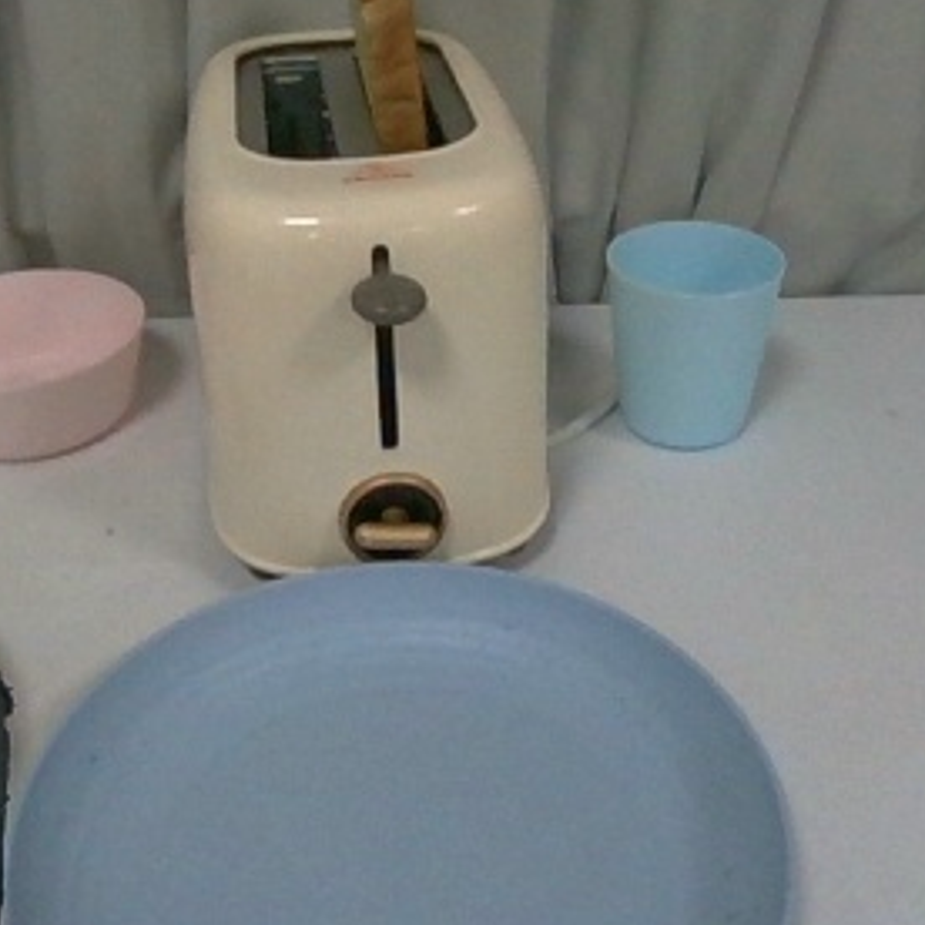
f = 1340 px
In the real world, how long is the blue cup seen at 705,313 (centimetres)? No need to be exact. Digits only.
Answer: 11
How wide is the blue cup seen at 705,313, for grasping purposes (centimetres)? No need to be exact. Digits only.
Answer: 7
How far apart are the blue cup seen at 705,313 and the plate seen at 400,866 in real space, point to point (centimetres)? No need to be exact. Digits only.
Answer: 27
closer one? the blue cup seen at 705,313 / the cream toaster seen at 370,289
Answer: cream toaster
